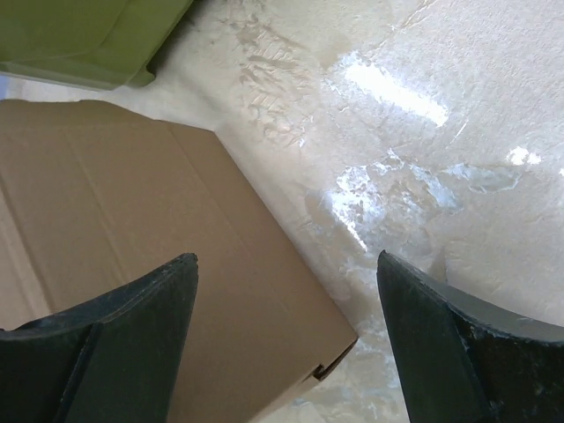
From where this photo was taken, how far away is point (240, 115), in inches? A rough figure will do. 10
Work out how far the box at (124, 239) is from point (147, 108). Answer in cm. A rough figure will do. 18
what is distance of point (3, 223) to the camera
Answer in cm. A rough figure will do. 14
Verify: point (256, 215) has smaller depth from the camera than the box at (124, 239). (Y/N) N.
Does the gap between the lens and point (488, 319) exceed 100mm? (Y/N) N.
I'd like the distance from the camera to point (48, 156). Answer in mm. 170
